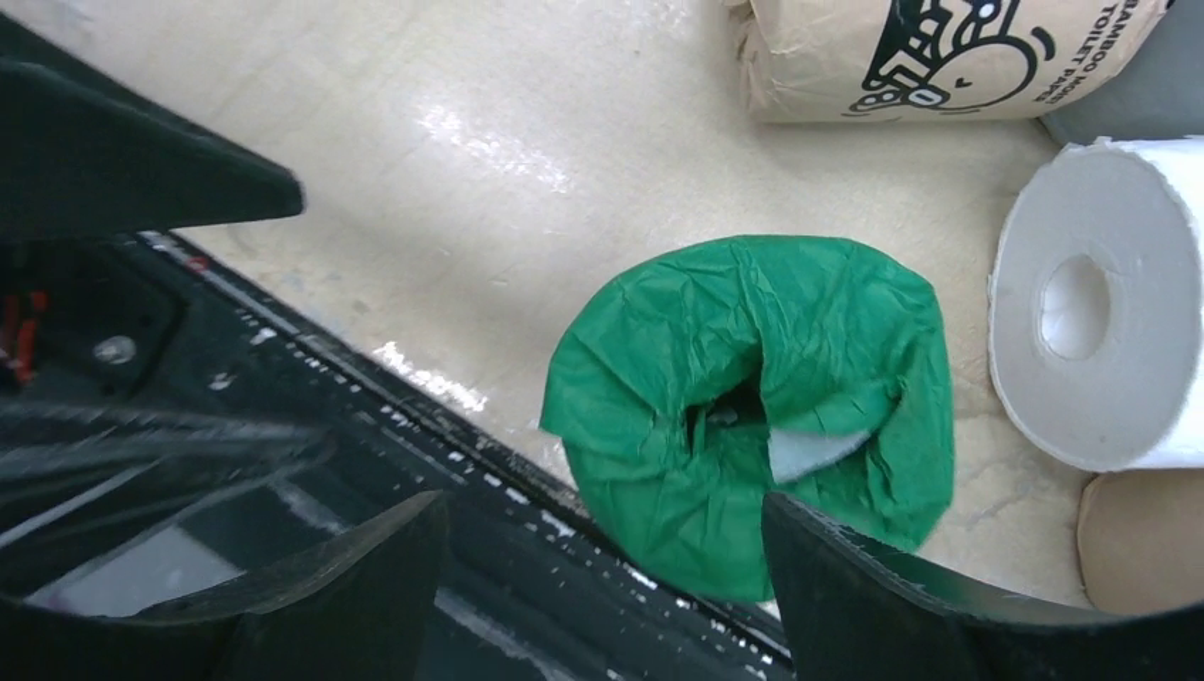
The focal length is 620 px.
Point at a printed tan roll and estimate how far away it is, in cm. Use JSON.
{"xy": [855, 60], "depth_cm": 19.7}
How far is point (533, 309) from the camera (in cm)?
28.7
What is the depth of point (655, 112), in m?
0.28
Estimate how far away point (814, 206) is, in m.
0.27
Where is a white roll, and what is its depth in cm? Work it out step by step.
Pixel: (1096, 280)
Endpoints: (1096, 142), (1096, 470)
Size in pixels = 470 - 142 = 328 px
Actual size: about 10.8 cm
Distance from the camera = focal length * actual size / size in pixels = 620 * 10.8 / 328 = 20.4 cm
